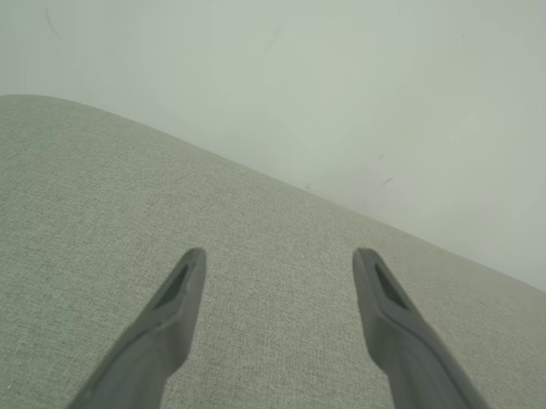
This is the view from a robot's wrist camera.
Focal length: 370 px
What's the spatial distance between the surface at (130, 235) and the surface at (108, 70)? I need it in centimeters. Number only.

40.8

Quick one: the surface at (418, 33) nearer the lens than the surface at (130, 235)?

no

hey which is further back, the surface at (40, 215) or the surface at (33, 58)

surface at (33, 58)

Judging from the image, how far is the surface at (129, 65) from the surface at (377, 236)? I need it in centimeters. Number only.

44.0

